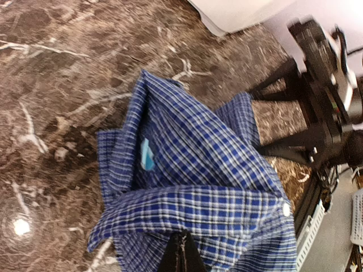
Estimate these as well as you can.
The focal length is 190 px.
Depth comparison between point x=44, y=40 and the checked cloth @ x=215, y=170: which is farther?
That would be point x=44, y=40.

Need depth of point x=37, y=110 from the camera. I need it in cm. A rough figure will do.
It's 18 centimetres away.

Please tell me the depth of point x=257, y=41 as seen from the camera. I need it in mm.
Roughly 421 millimetres from the viewpoint.

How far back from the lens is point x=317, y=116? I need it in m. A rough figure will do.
It's 0.16 metres away.

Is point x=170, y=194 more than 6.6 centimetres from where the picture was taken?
Yes.

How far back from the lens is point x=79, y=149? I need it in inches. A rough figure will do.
That's 8 inches.

